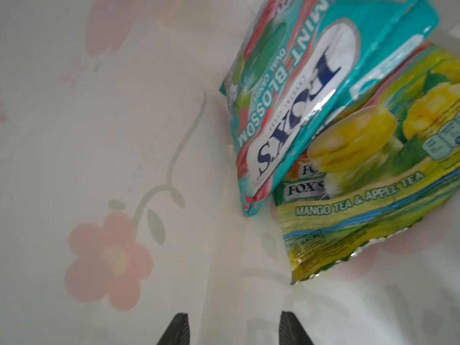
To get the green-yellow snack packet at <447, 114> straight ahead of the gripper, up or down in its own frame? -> up
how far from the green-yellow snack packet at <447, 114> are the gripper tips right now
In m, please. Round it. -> 0.14 m
